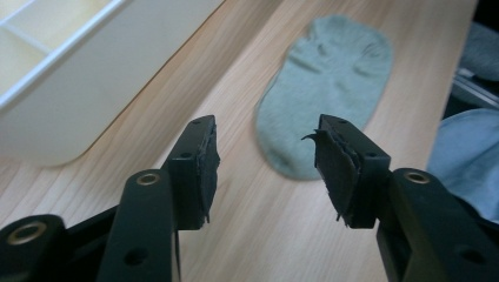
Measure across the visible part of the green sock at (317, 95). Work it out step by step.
Real size ≈ 8.0 cm
Edge pixels: (278, 73), (366, 123)
Size in the image = √((366 − 278)² + (123 − 73)²) = 101 px
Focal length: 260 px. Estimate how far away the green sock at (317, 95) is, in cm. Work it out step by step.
Distance from the camera = focal length × real size ÷ size in the image = 260 × 8.0 ÷ 101 = 20.6 cm
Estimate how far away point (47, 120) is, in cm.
12.3
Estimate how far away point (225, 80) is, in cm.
20.4
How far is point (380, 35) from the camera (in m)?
0.247
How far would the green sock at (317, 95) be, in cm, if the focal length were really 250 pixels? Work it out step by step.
Distance from the camera = focal length × real size ÷ size in the image = 250 × 8.0 ÷ 101 = 19.8 cm
